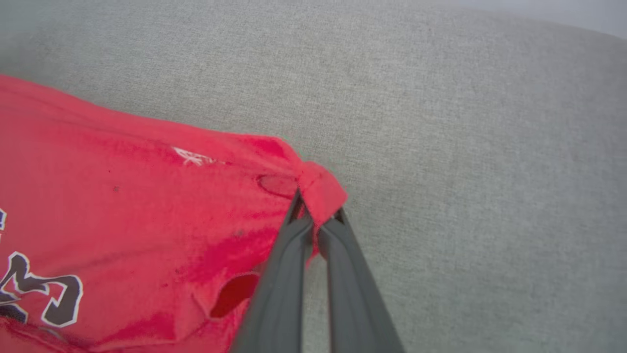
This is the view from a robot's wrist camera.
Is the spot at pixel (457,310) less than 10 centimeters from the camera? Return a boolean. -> False
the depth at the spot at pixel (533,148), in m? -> About 0.176 meters
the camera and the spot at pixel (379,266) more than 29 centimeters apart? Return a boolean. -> False
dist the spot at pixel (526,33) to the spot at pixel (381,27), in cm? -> About 14.0 centimeters
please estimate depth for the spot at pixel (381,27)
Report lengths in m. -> About 0.224 meters
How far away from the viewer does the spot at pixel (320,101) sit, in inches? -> About 7.7 inches
